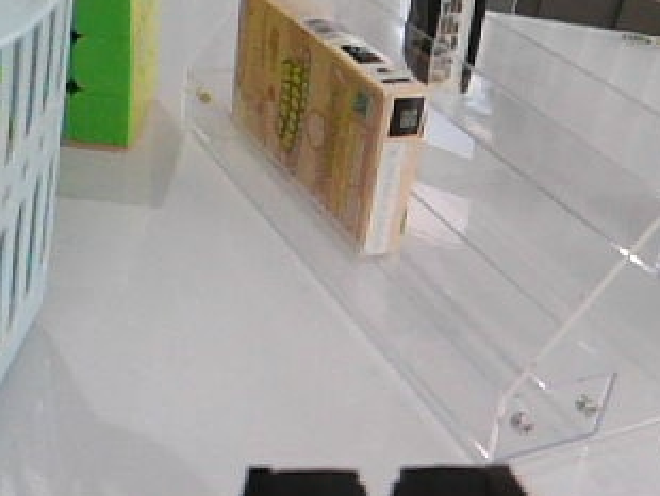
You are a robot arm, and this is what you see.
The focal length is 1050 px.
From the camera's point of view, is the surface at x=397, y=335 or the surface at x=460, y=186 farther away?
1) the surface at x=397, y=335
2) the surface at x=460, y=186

2

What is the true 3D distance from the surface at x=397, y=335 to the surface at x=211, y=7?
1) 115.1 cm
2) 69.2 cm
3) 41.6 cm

3

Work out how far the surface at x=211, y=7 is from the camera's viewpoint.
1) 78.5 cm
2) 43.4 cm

1

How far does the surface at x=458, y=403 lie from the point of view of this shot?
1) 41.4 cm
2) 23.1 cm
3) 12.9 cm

1

